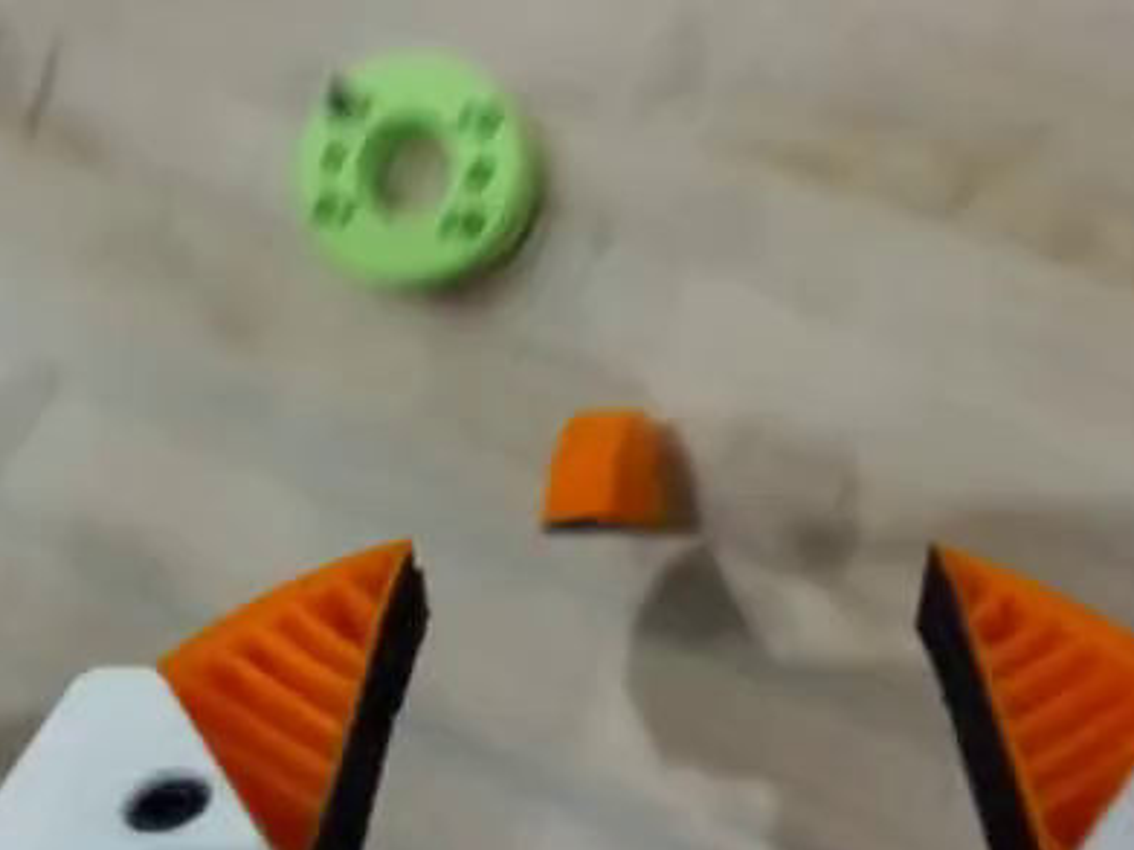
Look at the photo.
**I need the width of the green holed disc.
(A) 20.6 cm
(B) 8.6 cm
(C) 13.3 cm
(D) 31.9 cm**
(B)

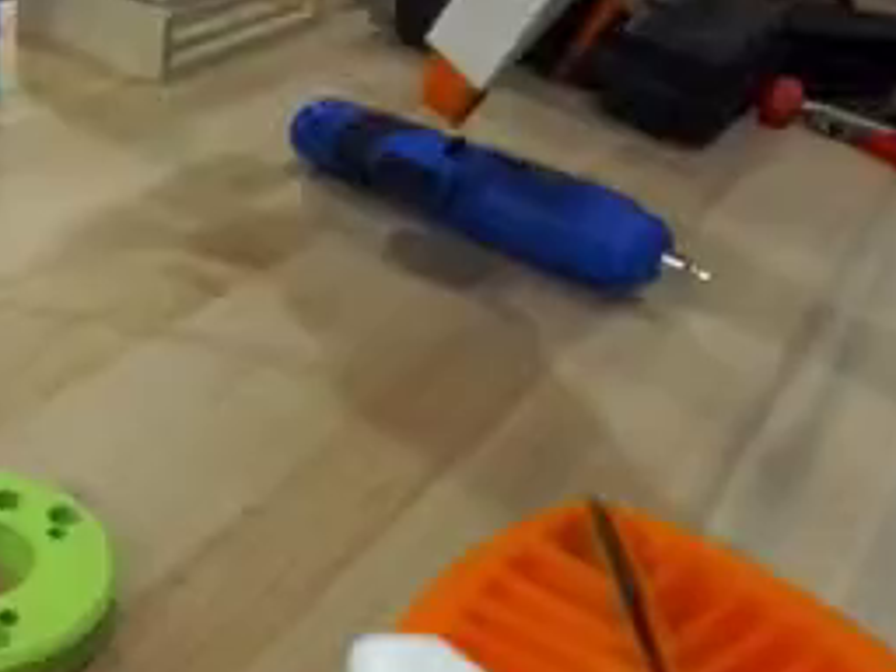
**I need the width of the blue screwdriver.
(A) 3.1 cm
(B) 1.5 cm
(C) 4.5 cm
(D) 2.2 cm**
(C)

